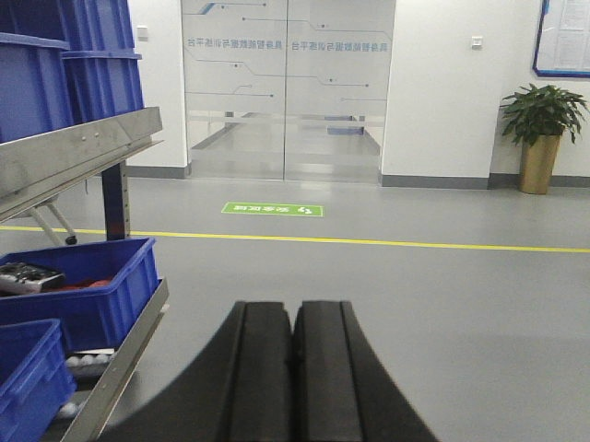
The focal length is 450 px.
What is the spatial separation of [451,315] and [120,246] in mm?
1418

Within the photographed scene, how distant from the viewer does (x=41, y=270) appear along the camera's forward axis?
1341 millimetres

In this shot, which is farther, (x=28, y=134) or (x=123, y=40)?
(x=123, y=40)

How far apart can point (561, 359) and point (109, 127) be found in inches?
69.13

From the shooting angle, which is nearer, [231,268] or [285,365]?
[285,365]

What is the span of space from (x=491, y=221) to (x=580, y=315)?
4.309 ft

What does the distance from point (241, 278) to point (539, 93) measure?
3.12 metres

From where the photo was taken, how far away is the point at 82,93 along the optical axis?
0.97 metres

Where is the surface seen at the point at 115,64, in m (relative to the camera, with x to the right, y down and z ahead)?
(-0.420, -0.339, 1.128)

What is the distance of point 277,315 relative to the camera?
0.372 feet

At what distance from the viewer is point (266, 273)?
2366 millimetres

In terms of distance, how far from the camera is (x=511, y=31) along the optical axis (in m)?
3.86

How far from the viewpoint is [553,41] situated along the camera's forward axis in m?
4.04

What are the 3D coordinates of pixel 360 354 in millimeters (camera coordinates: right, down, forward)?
(16, 33, 98)

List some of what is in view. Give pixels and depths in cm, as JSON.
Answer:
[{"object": "metal rack", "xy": [83, 152], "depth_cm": 89.2}]

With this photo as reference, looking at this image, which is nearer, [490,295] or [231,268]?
[490,295]

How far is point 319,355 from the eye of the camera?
3.80 inches

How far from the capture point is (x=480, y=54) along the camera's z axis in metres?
3.91
